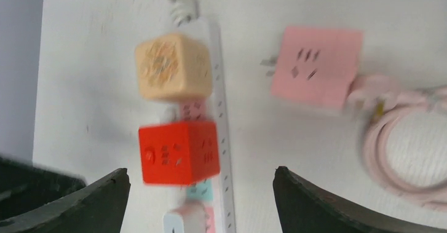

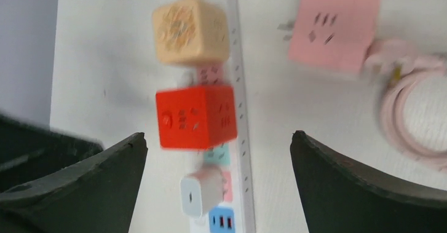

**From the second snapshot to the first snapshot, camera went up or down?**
up

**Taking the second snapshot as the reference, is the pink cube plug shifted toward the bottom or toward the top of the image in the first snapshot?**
toward the bottom

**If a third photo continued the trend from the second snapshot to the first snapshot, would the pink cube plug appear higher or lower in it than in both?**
lower

